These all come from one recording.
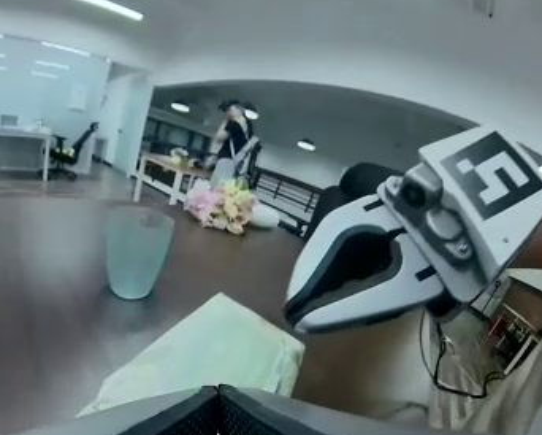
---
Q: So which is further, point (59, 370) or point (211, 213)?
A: Point (211, 213)
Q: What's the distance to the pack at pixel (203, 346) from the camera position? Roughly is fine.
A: 159 mm
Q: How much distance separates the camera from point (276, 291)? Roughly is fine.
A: 438 mm
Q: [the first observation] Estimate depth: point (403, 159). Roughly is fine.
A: 5254 mm
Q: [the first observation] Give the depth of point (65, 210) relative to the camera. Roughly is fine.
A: 399 mm
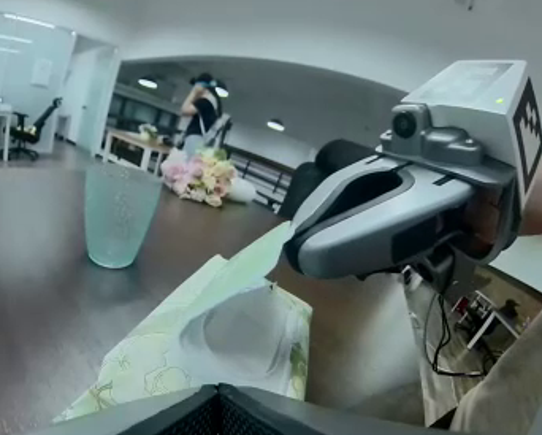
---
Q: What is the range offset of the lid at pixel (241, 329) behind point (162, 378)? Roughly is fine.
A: 53 mm
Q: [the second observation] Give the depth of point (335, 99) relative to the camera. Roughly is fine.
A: 5232 mm
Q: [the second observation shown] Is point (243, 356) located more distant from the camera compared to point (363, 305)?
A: No
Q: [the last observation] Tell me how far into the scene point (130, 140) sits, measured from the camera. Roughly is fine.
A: 2446 mm
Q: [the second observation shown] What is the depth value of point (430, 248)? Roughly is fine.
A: 127 mm
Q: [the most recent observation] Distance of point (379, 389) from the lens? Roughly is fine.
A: 225 mm
